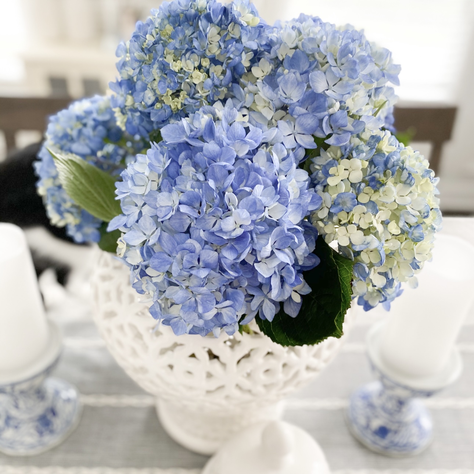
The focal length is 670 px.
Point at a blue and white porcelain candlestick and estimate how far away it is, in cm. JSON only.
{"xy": [396, 404], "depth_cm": 73.6}
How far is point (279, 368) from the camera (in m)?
0.59
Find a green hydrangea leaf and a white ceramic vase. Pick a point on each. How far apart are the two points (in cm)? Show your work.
Green hydrangea leaf: pixel (316, 302), depth ~ 49.2 cm
White ceramic vase: pixel (201, 364), depth ~ 57.6 cm
Difference across the image ~ 10.9 cm
Depth difference = 57.6 - 49.2 = 8.4 cm
Straight-line distance = sqrt(difference across the image**2 + depth difference**2) = sqrt(10.9**2 + 8.4**2) = 13.8 cm
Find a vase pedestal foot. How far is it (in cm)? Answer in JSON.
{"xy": [208, 423], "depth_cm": 69.4}
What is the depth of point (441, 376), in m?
0.70
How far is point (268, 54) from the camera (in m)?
0.50
